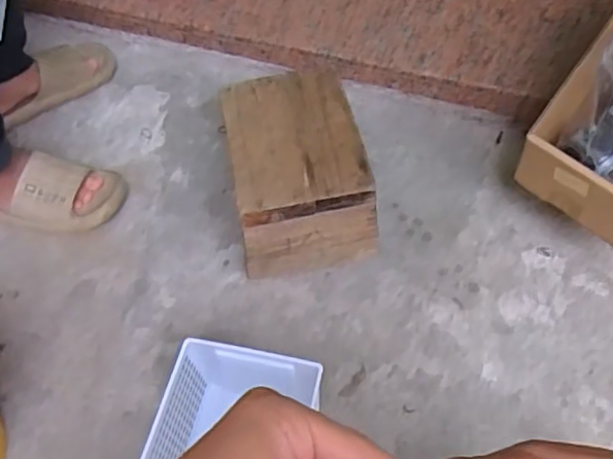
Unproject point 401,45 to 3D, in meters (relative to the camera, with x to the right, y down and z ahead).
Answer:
(0.150, -0.291, 0.990)

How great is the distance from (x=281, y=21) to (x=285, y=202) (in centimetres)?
42.6

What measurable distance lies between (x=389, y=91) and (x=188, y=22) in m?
0.37

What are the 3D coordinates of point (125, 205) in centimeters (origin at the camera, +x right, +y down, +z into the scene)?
(-27.7, -3.7, 95.8)

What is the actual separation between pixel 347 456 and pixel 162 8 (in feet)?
3.29

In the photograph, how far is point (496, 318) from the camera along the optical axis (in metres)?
0.81

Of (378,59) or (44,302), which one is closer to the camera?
(44,302)

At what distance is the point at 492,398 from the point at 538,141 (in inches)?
12.53

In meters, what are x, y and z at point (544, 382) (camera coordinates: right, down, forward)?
(0.288, 0.185, 0.760)

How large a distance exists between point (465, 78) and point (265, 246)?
1.334 ft

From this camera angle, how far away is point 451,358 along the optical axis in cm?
78.9

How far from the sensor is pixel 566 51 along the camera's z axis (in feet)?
3.12

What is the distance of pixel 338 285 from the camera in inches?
33.55

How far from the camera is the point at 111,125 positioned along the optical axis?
41.25 inches

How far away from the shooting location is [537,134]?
774 millimetres

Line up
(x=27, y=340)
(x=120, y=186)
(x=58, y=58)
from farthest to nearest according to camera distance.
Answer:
(x=58, y=58)
(x=120, y=186)
(x=27, y=340)

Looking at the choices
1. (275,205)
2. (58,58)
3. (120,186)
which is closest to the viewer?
(275,205)

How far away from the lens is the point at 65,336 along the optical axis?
0.85 meters

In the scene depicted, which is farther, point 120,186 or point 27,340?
point 120,186

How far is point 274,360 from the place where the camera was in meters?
0.71

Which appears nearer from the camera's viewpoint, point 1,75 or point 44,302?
point 44,302

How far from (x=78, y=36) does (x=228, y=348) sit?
750 mm

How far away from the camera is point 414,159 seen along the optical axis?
3.167 feet
